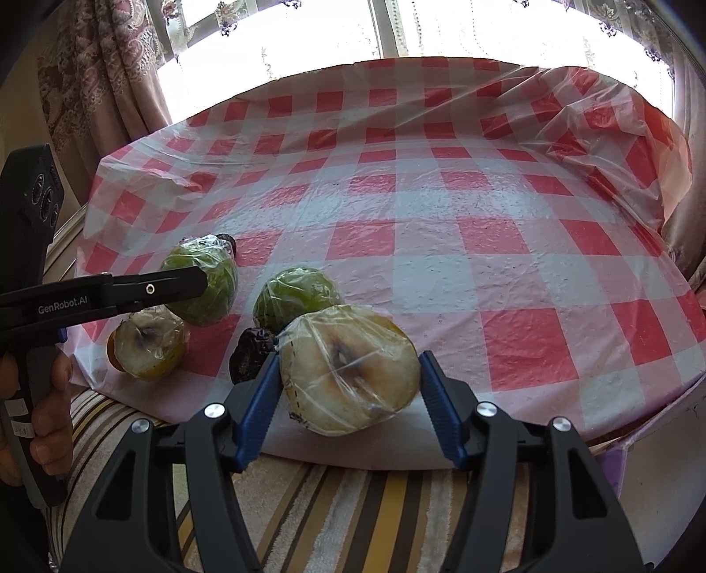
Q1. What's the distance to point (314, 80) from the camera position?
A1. 45.6 centimetres.

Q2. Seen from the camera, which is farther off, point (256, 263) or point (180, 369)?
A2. Point (256, 263).

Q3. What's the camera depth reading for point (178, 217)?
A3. 38.9 centimetres.

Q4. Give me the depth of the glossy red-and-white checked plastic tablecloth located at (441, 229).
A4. 22.3 centimetres.

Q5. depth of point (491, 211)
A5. 23.1 centimetres.

